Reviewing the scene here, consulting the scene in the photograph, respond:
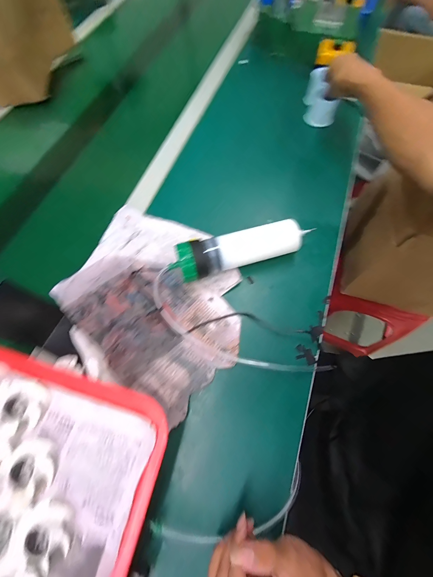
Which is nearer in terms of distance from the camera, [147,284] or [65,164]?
[147,284]

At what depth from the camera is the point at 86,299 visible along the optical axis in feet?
1.198

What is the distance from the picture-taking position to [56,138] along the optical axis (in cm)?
60.3

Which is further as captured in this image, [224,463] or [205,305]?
[205,305]

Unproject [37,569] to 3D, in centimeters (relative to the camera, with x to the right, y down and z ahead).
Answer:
(-14.3, 22.4, 19.6)

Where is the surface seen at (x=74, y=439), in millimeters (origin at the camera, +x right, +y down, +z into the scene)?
(-137, 145, 237)

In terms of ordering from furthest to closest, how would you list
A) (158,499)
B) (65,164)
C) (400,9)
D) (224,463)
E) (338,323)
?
1. (400,9)
2. (338,323)
3. (65,164)
4. (224,463)
5. (158,499)

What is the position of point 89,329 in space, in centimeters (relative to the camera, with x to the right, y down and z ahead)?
(-17.7, 5.7, 34.3)

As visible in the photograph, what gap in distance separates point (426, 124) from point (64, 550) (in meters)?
0.583

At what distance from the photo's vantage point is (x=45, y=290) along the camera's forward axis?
25.94 inches

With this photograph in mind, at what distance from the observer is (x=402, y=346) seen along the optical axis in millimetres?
669

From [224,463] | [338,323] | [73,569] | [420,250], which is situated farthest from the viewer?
[338,323]

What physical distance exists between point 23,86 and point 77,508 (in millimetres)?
790

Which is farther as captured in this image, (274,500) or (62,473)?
(274,500)

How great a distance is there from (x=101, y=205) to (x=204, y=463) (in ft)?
2.465

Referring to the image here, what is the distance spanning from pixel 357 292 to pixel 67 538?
2.247ft

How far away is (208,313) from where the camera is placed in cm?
37.4

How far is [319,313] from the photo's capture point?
1.238ft

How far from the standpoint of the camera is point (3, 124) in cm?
56.7

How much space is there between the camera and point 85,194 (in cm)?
73.0

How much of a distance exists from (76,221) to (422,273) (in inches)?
34.83

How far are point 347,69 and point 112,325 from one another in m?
0.556

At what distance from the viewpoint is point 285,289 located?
39.7 centimetres
